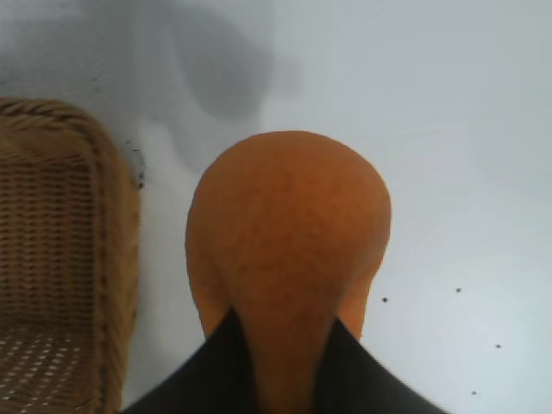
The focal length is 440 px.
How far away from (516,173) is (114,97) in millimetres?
267

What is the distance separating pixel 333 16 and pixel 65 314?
10.49 inches

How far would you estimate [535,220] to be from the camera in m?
0.281

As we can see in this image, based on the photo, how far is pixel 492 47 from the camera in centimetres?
27.9

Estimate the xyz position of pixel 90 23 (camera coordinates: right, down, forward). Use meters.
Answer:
(-0.126, -0.116, 0.299)

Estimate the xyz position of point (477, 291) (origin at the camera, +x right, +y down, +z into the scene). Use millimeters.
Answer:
(128, 60, 287)

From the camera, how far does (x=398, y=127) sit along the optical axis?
287 mm

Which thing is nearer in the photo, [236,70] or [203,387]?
[203,387]

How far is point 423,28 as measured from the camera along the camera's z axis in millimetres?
283

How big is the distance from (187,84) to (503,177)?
0.698 feet

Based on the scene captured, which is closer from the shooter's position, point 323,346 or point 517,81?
point 323,346

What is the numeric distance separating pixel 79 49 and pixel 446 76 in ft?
0.794

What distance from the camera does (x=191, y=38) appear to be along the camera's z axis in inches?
11.58

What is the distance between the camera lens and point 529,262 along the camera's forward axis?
28.2 cm

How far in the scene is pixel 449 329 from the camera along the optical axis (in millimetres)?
290

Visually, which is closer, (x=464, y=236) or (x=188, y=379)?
(x=188, y=379)

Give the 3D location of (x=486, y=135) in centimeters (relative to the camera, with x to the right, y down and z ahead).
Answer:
(13.1, -3.9, 28.2)

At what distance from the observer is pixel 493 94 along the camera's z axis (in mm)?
280

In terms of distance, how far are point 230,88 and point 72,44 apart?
0.111 metres

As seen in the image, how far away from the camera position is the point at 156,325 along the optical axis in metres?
0.311

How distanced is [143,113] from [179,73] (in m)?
0.036
